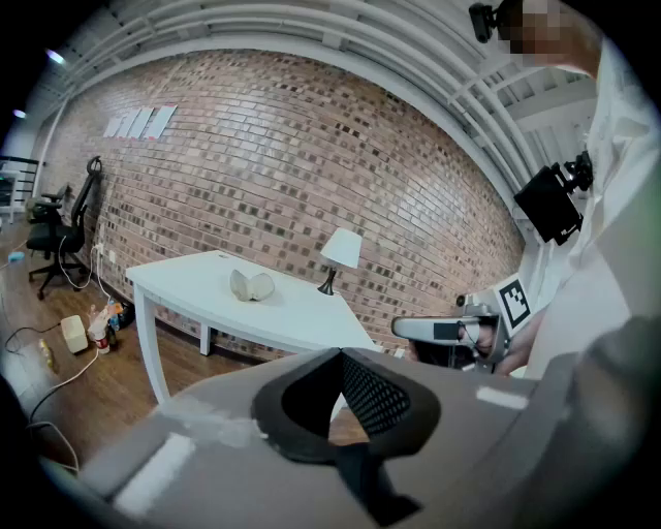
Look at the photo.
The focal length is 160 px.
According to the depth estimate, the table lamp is seventy-seven centimetres from the camera.
